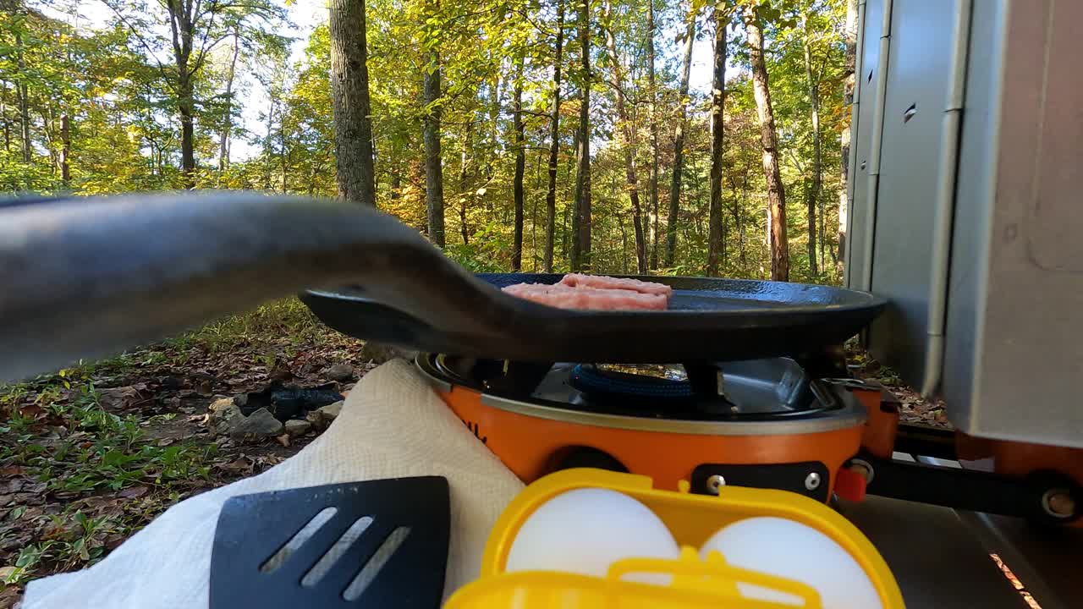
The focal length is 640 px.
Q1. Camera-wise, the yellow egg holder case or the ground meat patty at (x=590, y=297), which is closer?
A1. the yellow egg holder case

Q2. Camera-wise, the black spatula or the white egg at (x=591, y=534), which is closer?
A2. the white egg

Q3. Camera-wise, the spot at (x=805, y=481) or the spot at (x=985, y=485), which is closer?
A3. the spot at (x=805, y=481)

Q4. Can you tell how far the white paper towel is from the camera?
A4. 26.2 centimeters

